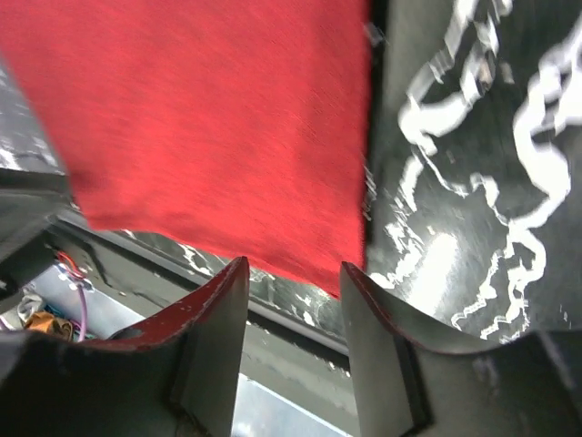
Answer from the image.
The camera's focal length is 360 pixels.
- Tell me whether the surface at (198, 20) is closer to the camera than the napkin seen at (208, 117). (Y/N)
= Y
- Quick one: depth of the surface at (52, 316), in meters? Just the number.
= 0.724
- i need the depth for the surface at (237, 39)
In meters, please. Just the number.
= 0.157
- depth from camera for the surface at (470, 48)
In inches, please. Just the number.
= 4.7
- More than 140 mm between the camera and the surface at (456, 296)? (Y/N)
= Y
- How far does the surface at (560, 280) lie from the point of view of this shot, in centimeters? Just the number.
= 15.3
